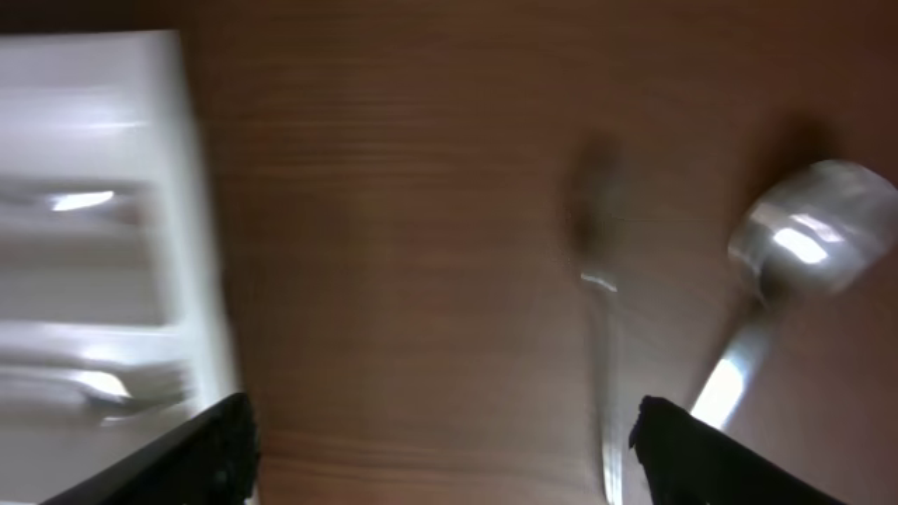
What's the along-axis gap between the gripper tips and the shiny metal spoon at <815, 233>?
[A] 11.8 cm
[B] 25.7 cm
[C] 5.4 cm
Answer: [A]
What lateral offset separates the shiny metal spoon at <815, 233> from the gripper's fingertips?
[A] right 16.7 cm
[B] left 16.7 cm
Answer: [A]
